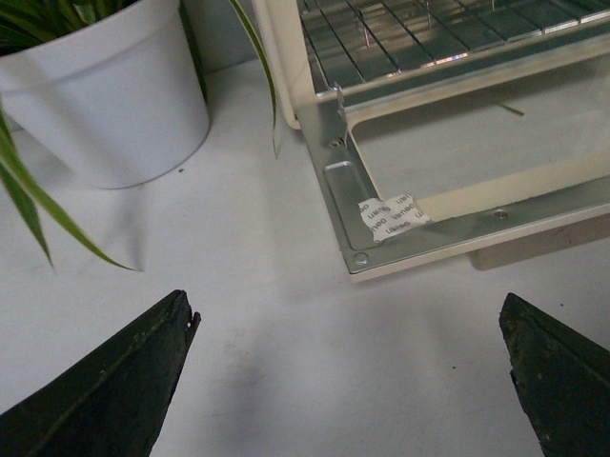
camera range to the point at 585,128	0.274 m.
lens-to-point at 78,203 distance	0.339 m.
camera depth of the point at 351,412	0.180 m.
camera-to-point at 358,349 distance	0.199 m.
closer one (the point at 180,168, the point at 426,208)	The point at 426,208.
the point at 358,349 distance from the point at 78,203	0.284 m.
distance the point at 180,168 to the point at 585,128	0.324 m.
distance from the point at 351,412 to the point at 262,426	0.044 m.
